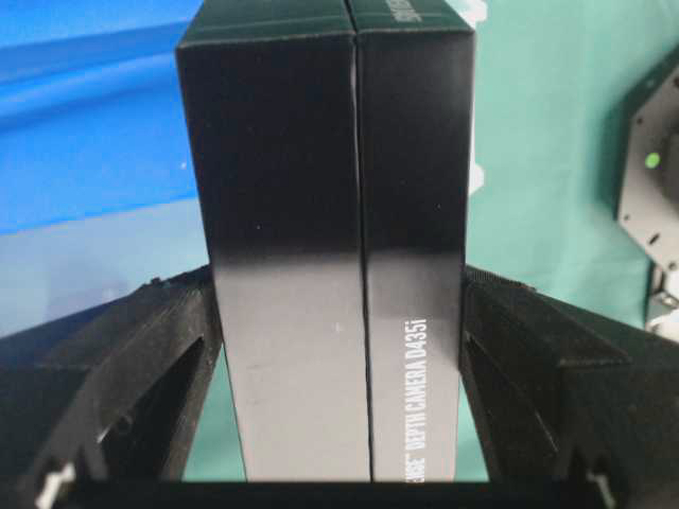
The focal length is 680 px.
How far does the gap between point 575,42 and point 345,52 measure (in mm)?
444

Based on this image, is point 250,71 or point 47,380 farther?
point 250,71

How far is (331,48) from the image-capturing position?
0.113m

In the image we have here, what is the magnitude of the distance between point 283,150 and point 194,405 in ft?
0.194

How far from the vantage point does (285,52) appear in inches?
4.43

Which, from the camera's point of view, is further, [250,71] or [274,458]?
[274,458]

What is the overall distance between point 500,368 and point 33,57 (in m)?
0.337

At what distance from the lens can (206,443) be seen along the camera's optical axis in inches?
20.75

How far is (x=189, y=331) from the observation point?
14.4 centimetres

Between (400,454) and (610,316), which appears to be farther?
(610,316)

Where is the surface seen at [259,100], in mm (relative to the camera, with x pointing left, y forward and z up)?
(12, 117, 26)

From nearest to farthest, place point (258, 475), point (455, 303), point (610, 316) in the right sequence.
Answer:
point (455, 303)
point (258, 475)
point (610, 316)

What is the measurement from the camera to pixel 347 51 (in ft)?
0.371

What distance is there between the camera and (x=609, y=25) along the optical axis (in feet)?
1.651

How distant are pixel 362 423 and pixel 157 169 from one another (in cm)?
29.6

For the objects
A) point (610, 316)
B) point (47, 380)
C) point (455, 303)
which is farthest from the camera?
point (610, 316)

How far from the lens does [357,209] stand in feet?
0.422

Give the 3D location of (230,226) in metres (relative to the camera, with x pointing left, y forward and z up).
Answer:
(0.019, 0.129, 0.004)

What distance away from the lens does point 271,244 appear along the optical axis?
5.19 inches

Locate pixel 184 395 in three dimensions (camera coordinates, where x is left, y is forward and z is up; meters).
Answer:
(0.030, 0.140, -0.030)

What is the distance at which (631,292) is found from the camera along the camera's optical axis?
0.609 meters

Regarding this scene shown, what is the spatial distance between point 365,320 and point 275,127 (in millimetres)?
46

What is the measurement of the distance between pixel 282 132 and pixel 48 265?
1.172ft
